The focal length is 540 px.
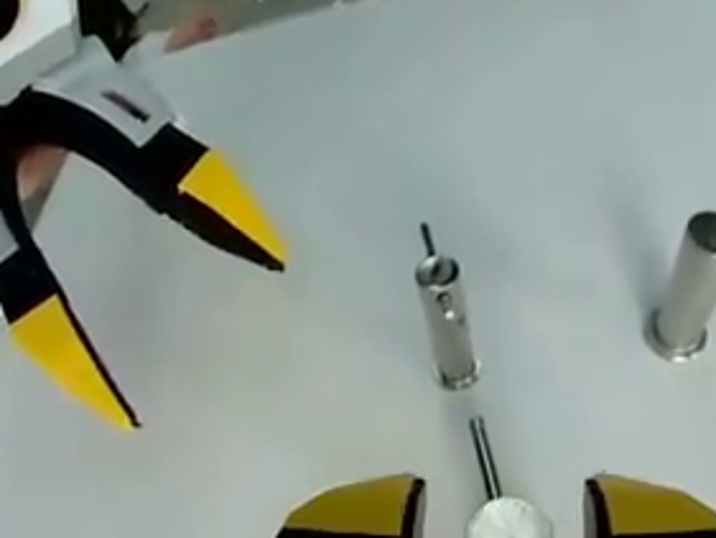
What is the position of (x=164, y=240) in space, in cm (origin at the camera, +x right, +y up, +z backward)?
(-11.3, 1.5, -30.1)

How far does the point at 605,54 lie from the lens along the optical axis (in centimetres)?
32.8

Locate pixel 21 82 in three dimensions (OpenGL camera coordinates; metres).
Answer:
(-0.137, 0.068, -0.175)

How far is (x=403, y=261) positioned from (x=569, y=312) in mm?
79

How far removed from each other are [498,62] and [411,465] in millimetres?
273

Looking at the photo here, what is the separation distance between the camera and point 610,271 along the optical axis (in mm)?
218

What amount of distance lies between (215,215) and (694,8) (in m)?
0.42

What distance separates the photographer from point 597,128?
27.9 cm

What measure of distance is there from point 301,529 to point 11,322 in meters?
0.12

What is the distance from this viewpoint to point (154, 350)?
0.25 meters

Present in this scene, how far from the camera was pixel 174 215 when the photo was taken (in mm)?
189

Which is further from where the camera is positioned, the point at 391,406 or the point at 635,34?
the point at 635,34

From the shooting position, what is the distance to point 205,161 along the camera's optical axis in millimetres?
187

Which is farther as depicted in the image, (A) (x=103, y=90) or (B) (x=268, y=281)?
(B) (x=268, y=281)

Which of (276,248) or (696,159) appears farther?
(696,159)

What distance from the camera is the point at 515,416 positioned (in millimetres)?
190

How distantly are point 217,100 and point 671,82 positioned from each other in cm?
32.5

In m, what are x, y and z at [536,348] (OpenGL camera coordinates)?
(0.070, -0.032, -0.206)

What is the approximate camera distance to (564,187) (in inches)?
10.08

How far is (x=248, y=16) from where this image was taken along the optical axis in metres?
2.54

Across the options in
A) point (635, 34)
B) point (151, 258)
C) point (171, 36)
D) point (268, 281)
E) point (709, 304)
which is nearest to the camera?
point (709, 304)

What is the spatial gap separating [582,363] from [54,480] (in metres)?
0.24

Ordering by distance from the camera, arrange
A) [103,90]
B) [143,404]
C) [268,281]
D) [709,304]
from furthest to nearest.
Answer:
[268,281] > [143,404] > [103,90] > [709,304]
